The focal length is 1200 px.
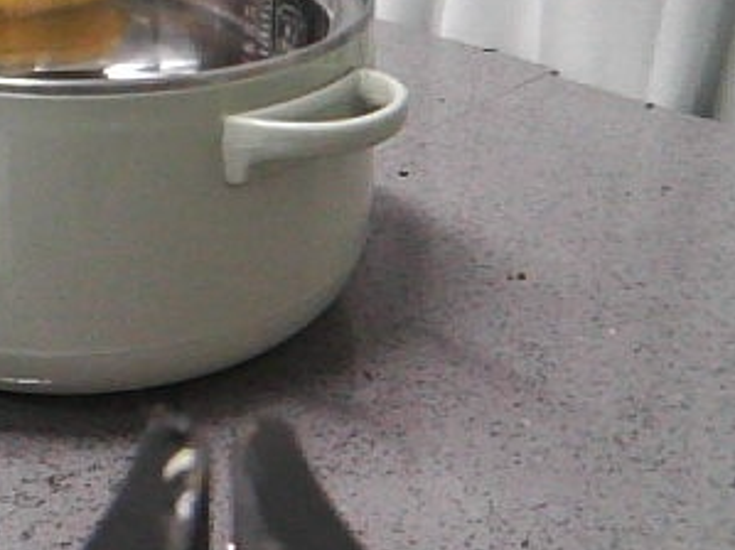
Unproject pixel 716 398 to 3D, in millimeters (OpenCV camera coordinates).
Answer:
(131, 46, 486)

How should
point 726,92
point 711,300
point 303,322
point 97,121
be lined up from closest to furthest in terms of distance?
point 97,121
point 303,322
point 711,300
point 726,92

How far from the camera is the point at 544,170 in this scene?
0.655 m

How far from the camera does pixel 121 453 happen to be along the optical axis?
0.424 metres

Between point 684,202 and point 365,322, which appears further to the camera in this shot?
point 684,202

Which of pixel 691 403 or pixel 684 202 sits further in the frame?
pixel 684 202

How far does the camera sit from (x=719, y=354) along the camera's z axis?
20.15 inches

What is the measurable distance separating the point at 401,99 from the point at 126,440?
15.6cm

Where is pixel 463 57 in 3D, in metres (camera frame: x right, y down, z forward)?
(0.063, -0.144, 0.799)

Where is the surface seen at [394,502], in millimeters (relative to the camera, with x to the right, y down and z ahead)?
(8, 76, 416)

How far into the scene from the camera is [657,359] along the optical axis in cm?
50.5

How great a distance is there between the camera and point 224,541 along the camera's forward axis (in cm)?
39.2

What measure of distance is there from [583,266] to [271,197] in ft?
0.663

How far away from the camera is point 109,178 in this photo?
0.385m

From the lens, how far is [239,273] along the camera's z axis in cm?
42.4

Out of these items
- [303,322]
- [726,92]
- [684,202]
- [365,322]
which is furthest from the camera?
[726,92]

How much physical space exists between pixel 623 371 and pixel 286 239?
152 mm

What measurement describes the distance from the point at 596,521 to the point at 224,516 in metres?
0.122

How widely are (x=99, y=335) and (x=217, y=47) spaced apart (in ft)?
0.638

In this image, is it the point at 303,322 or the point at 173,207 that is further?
the point at 303,322

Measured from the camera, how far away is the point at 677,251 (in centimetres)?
58.8

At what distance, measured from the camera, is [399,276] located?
21.56 inches

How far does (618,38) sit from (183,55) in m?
0.320
